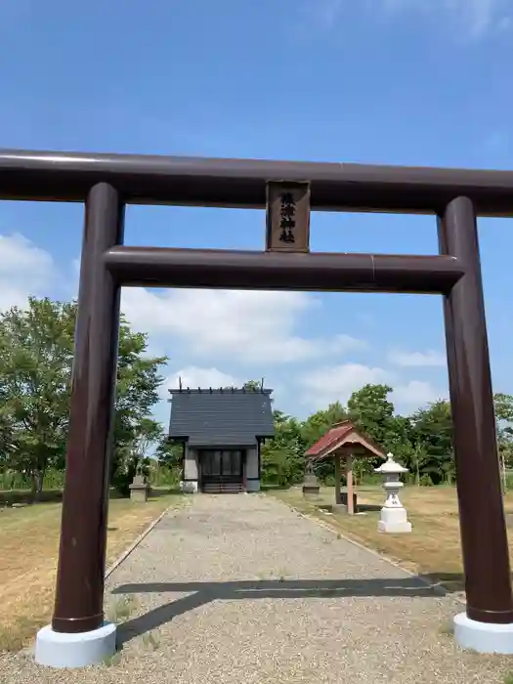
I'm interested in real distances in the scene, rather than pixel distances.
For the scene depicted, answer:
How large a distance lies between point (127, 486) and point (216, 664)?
2080 cm

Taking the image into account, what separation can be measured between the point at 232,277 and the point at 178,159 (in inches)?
47.9

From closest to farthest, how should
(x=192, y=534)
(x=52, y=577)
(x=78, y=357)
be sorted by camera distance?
(x=78, y=357), (x=52, y=577), (x=192, y=534)

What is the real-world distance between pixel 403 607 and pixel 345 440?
8830mm

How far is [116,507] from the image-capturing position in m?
18.0

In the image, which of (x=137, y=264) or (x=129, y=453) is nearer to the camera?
(x=137, y=264)

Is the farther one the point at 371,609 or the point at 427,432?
the point at 427,432

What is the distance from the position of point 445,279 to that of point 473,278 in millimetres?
255

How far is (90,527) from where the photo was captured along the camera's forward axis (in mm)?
4359

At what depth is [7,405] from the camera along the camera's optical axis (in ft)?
61.8

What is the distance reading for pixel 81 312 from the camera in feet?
15.6

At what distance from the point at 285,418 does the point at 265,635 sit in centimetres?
3477

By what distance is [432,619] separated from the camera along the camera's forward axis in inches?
202

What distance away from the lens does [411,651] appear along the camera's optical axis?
171 inches

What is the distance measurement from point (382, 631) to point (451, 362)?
2.44 meters

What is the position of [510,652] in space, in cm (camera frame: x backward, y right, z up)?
(-428, 198, -241)

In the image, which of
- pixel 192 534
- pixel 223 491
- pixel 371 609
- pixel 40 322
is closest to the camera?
pixel 371 609

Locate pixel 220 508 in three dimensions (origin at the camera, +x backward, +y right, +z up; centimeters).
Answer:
(-1753, -115, -531)

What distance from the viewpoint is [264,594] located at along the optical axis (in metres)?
6.12

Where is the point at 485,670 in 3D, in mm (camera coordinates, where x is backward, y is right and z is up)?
(-3936, 1635, -2351)

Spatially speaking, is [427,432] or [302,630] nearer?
[302,630]

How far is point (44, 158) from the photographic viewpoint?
4934 mm

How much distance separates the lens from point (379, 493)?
22.9 metres
